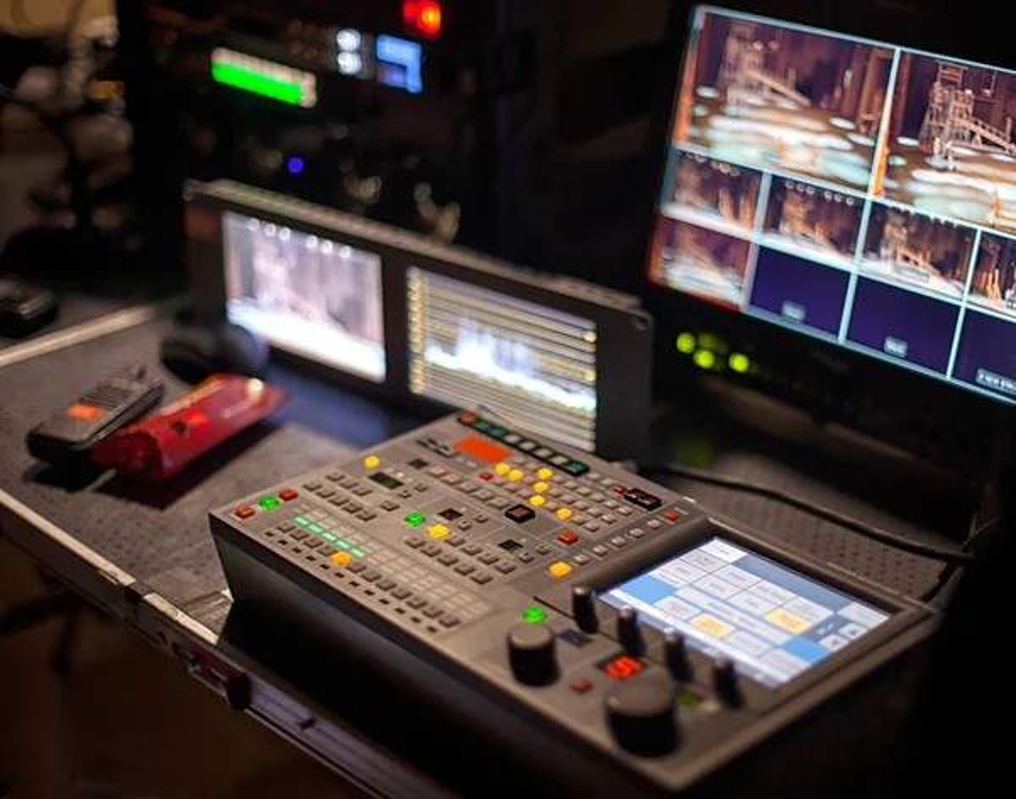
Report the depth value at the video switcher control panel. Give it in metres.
Close to 1.33 m.
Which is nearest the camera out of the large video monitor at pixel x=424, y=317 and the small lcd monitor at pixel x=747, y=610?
The small lcd monitor is nearer the lens.
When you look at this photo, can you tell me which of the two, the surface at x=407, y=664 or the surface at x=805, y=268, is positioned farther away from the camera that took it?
The surface at x=805, y=268 lies farther out.
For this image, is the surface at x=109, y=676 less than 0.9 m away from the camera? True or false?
false
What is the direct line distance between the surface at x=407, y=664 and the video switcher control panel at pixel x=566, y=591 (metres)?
About 0.11 m apart.
